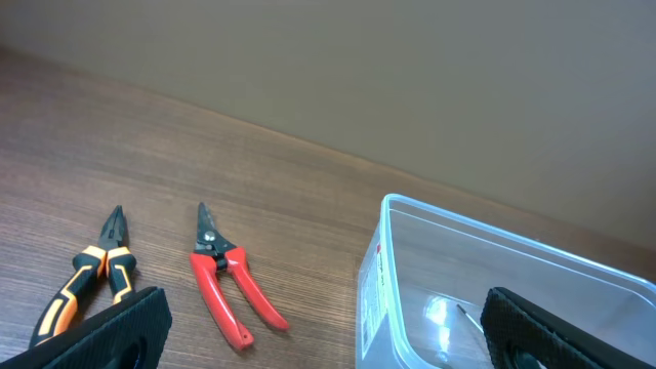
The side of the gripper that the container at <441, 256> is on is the right.
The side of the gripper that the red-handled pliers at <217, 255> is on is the left.
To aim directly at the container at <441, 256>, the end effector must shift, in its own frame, down.
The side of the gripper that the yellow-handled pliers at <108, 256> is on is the left.
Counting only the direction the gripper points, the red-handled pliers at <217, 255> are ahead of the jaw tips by 177 mm.
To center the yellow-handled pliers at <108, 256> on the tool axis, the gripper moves 174 mm to the left and 93 mm down.
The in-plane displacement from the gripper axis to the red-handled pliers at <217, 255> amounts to 103 mm to the left and 121 mm down.
